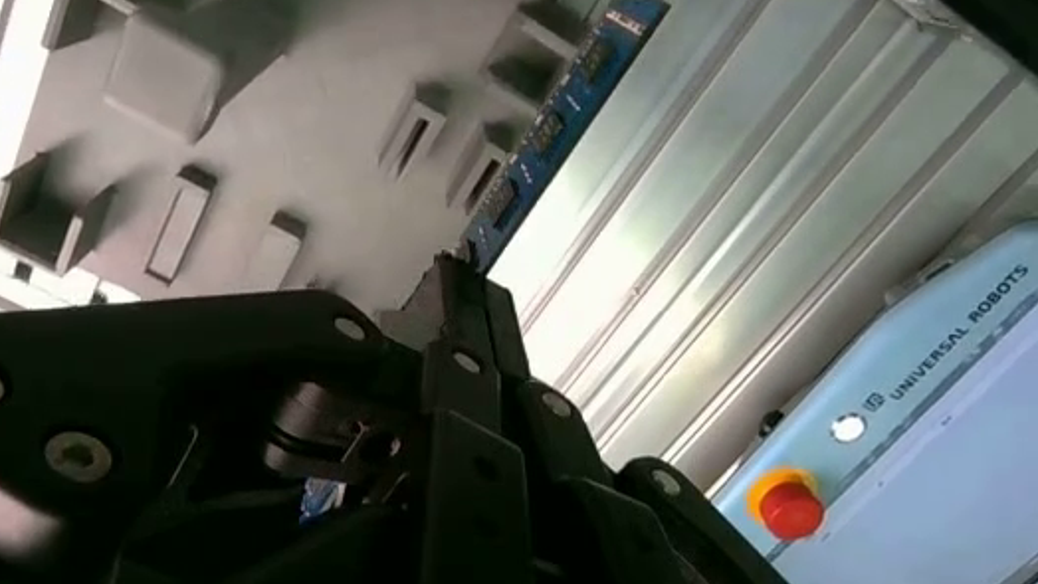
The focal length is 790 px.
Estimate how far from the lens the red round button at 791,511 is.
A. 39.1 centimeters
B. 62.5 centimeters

A.

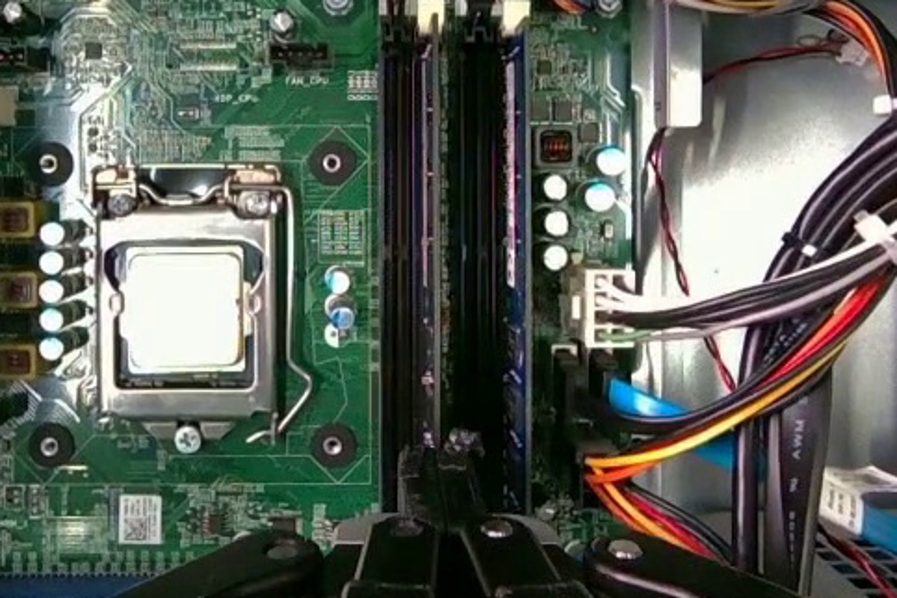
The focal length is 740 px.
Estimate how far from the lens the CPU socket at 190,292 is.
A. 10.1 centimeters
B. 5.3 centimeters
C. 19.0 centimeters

C.

